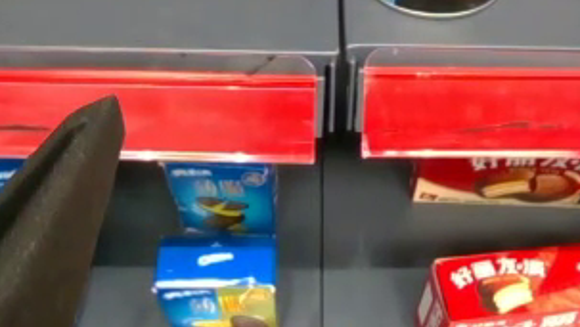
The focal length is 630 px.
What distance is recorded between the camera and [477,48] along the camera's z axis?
0.24 metres

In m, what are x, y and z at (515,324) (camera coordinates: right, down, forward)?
(0.172, 0.123, 0.478)

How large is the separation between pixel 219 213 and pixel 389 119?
0.34 meters

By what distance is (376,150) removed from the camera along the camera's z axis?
25.6 cm

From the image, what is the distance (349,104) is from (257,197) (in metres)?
0.30

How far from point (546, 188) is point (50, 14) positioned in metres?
0.49

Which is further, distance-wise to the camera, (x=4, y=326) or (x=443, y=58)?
(x=443, y=58)

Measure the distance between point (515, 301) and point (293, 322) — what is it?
0.19m

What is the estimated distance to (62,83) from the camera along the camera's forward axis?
0.25m

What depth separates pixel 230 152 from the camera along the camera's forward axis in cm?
25.8

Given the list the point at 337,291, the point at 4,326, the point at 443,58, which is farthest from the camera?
the point at 337,291

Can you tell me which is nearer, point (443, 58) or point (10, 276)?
point (10, 276)

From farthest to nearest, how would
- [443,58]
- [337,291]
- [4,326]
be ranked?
[337,291] > [443,58] > [4,326]

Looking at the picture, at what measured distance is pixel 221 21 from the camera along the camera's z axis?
257 mm

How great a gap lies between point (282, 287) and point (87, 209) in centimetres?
48.4

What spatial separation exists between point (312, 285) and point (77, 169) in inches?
19.46

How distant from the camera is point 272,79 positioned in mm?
247

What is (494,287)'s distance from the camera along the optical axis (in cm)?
47.8

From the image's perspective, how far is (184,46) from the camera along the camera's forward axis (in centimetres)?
25.0

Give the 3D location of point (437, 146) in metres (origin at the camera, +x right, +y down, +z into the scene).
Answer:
(0.060, -0.007, 0.254)

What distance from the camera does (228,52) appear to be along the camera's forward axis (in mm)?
248

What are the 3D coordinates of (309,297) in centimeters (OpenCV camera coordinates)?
(1.8, 12.1, 57.5)

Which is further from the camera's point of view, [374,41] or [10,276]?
[374,41]
